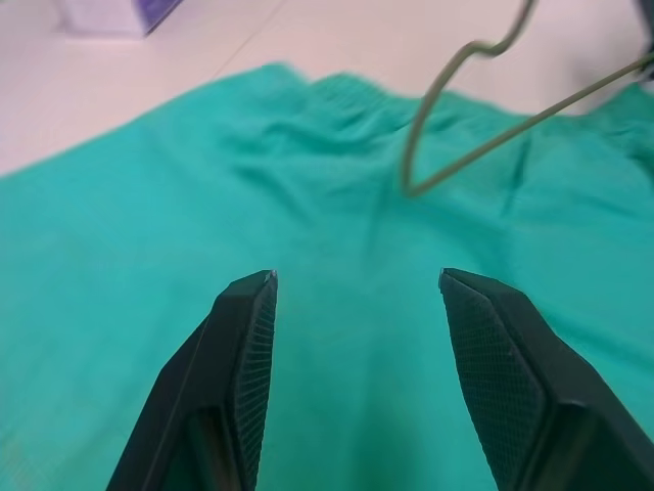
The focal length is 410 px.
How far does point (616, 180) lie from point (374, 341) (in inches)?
6.95

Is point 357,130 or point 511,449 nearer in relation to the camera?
point 511,449

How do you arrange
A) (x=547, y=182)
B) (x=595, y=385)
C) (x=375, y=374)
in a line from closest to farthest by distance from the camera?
(x=595, y=385) → (x=375, y=374) → (x=547, y=182)

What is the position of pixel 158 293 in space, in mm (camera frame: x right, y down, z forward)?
(-87, 24, 205)

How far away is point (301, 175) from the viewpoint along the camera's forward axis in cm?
24.4

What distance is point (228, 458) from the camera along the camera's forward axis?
0.06 meters

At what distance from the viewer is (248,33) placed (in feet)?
1.45

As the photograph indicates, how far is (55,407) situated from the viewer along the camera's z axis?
0.553ft

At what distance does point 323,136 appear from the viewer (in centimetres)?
26.7

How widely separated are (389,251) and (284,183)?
0.260 feet

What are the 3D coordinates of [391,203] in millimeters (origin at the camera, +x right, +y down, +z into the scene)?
(35, -24, 223)

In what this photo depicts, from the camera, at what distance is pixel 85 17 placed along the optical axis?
1.487ft

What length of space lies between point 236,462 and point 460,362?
54 mm

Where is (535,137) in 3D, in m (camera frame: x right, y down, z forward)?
(0.134, -0.071, 0.259)

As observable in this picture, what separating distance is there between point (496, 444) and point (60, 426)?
0.563 feet

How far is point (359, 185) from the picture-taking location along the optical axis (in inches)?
9.13

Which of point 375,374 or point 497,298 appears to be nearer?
point 497,298

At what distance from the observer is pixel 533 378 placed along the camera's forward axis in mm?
61

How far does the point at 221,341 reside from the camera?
0.229ft

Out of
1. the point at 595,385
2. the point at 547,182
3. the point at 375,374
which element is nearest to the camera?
the point at 595,385

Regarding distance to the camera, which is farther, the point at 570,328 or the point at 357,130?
the point at 357,130

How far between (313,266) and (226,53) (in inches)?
12.17

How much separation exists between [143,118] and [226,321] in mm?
302
